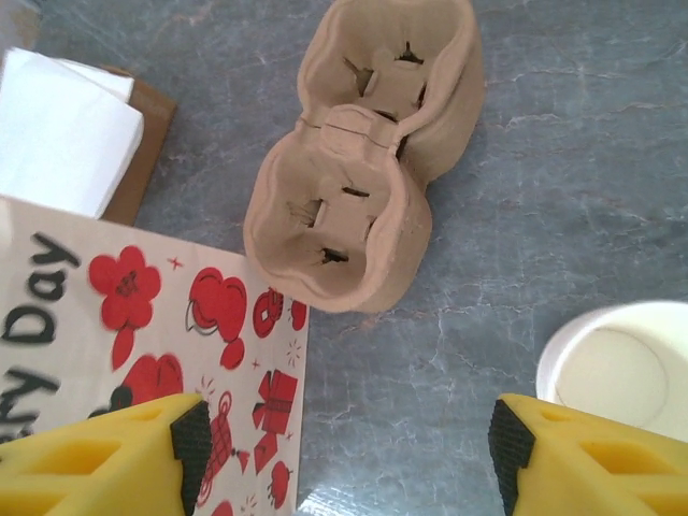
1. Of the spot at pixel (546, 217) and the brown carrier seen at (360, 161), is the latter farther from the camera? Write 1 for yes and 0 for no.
0
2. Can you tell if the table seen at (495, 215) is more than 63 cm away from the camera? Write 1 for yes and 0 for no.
0
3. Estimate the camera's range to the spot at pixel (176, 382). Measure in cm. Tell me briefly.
It's 22.7 cm away.
